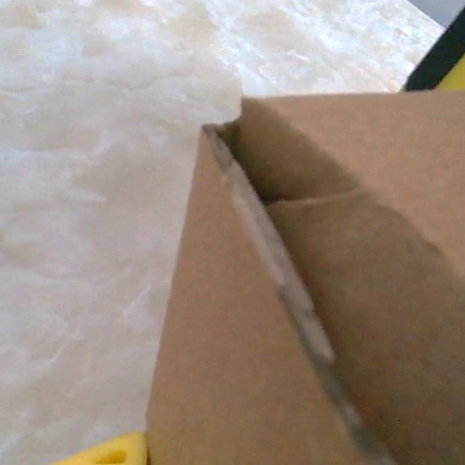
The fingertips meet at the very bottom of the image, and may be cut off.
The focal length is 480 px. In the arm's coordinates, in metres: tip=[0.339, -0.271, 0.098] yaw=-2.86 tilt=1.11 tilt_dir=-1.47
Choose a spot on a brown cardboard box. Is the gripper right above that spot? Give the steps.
Brown cardboard box: pixel (422, 212)
Going straight down, the gripper lands at: (185, 458)
Gap right in the picture ≈ -0.005 m (as if seen from straight overhead; perspective puts the point's pixel right of the landing spot)
Gap up in the picture ≈ 0.000 m
Picture right, in the arm's axes = (cos(yaw), sin(yaw)) = (cos(-2.86), sin(-2.86)) = (-0.961, -0.278)
Picture up, in the arm's axes = (-sin(yaw), cos(yaw)) = (0.278, -0.961)
Move = gap right * picture right + gap up * picture up = -0.005 * (-0.961, -0.278) + 0.000 * (0.278, -0.961) = (0.005, 0.001) m
New position = tip + move = (0.339, -0.271) + (0.005, 0.001) = (0.344, -0.270) m
Distance to move = sqrt(0.005^2 + 0.001^2) = 0.005 m
Lined up (within 0.02 m)? 0.005 < 0.02, so yes
